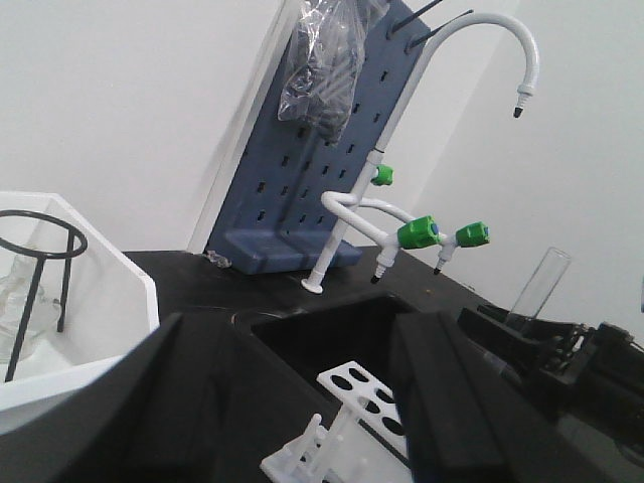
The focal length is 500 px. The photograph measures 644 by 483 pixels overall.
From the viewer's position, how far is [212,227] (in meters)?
0.842

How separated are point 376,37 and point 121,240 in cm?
56.8

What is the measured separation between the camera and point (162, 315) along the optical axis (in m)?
0.633

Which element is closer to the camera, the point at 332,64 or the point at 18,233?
the point at 18,233

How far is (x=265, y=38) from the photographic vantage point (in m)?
0.749

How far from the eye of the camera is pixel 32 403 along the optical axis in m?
0.375

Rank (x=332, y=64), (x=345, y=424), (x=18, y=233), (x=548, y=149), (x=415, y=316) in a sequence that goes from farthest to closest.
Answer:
(x=548, y=149) > (x=332, y=64) > (x=18, y=233) > (x=345, y=424) > (x=415, y=316)

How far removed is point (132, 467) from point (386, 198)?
4.325 ft

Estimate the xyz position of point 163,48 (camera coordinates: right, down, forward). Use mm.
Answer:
(-180, -221, 633)

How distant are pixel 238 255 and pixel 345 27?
405 millimetres

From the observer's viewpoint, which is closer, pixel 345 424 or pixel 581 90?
pixel 345 424

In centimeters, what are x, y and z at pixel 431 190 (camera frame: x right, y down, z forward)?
(37.9, -9.6, 149.4)

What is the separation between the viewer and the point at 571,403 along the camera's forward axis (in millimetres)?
315

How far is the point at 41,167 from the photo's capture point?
59.0 centimetres

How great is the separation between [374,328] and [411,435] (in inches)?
38.02

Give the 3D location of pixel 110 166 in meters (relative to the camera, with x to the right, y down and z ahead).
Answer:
(-0.257, -0.074, 0.658)

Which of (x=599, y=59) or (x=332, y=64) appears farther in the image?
(x=599, y=59)

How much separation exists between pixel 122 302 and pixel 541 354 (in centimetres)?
35.2

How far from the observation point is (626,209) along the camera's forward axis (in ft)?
4.021

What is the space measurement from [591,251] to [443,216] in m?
0.391

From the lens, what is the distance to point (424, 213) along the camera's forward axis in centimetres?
151.3

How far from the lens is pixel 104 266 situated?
47.9 centimetres

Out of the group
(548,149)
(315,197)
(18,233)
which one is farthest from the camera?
(548,149)
